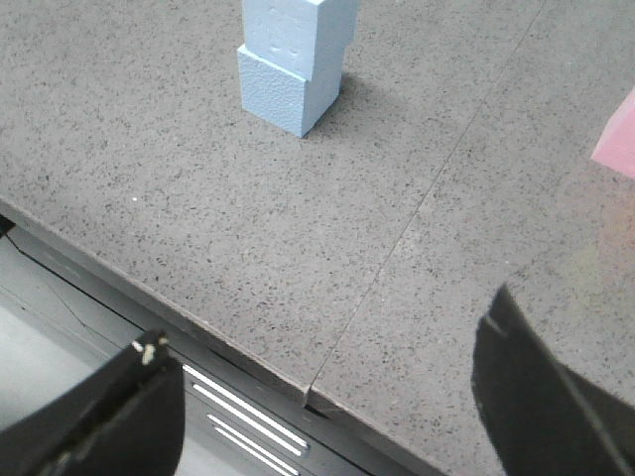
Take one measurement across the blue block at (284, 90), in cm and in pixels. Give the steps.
Actual size ≈ 8.2 cm
Edges: (241, 88), (338, 94)
Apparent size = √((338 − 241)² + (94 − 88)²) = 97 px
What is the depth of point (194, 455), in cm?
101.4
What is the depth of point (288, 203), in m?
0.36
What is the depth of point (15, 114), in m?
0.39
